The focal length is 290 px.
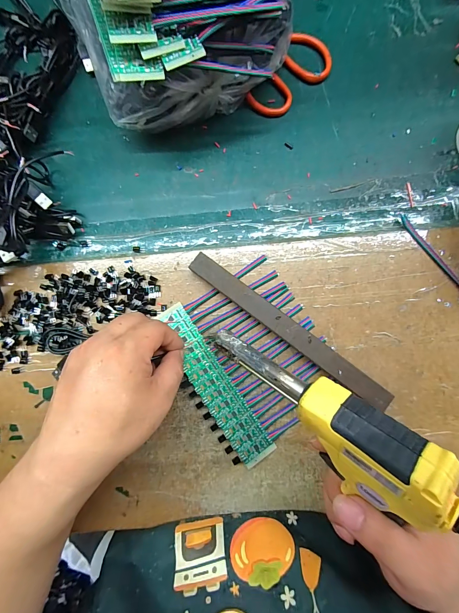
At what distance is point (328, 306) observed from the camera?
0.924 ft

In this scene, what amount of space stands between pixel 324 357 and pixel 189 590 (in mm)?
208

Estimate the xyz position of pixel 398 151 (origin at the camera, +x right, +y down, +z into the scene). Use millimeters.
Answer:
(172, -157, 296)

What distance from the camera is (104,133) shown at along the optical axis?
31.4cm

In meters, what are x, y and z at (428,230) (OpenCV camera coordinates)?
(0.195, -0.074, 0.285)

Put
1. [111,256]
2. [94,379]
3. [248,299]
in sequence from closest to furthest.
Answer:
1. [94,379]
2. [248,299]
3. [111,256]

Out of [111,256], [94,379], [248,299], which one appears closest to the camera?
[94,379]

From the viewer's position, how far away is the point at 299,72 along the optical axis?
0.301 m

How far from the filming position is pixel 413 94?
0.985 ft

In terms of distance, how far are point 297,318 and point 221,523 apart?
193mm

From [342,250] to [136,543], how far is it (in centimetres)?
32.9

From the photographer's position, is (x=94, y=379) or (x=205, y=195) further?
(x=205, y=195)

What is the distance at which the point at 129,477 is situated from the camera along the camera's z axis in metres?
0.276

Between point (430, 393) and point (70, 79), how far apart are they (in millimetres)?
496

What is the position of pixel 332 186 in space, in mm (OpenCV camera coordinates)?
(105, -122, 296)

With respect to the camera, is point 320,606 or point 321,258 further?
point 321,258

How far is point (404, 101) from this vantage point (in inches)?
11.83

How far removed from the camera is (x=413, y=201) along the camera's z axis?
291 millimetres

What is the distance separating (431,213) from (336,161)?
108mm

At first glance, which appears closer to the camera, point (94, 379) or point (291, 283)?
point (94, 379)

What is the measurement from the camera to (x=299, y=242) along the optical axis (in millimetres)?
289

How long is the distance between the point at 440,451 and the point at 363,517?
0.069 meters

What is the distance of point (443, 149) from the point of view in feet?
0.961
